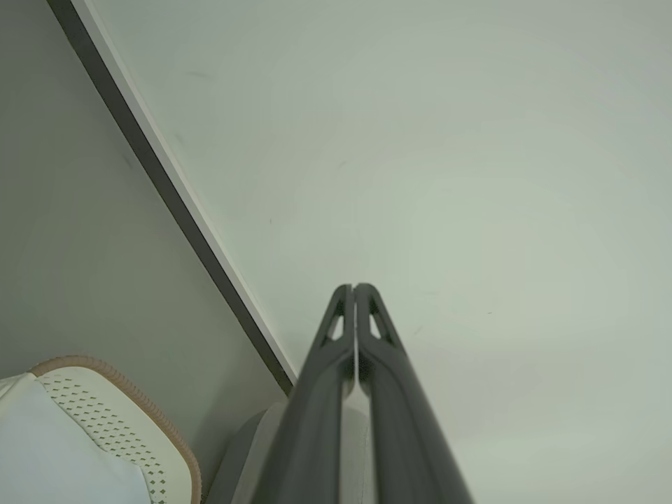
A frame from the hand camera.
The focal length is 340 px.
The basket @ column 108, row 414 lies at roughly 41.2 cm from the camera.
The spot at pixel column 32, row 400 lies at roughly 37.9 cm from the camera.
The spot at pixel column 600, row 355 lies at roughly 76.5 cm from the camera.
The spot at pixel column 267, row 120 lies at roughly 60.2 cm from the camera.
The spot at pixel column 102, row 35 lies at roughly 55.9 cm from the camera.
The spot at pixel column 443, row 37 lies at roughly 50.5 cm from the camera.
